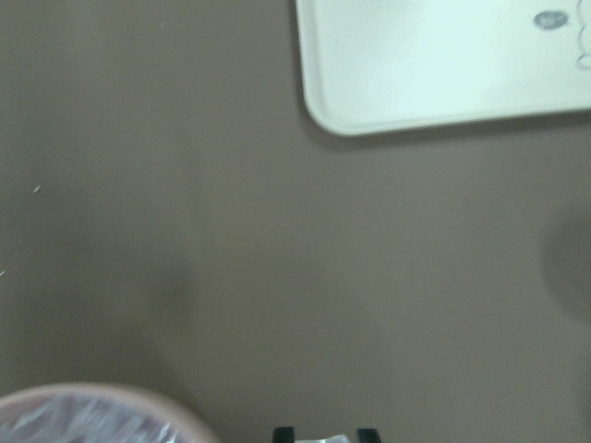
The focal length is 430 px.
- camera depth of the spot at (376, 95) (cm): 33.0
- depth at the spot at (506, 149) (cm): 32.5
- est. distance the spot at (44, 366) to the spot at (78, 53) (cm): 23.7
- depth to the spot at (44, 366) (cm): 30.2
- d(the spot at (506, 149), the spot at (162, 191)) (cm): 26.0
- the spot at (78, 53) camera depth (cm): 33.6
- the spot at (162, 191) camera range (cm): 32.0
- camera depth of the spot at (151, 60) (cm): 33.5
